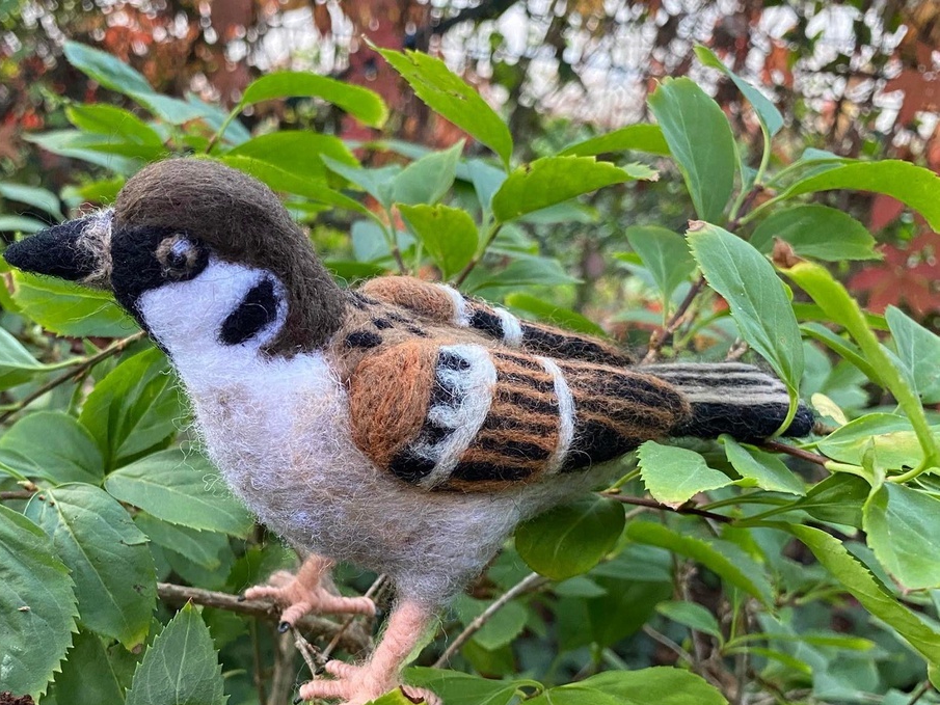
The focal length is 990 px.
The distance between the lens and the felted sparrow figurine is 169 millimeters.
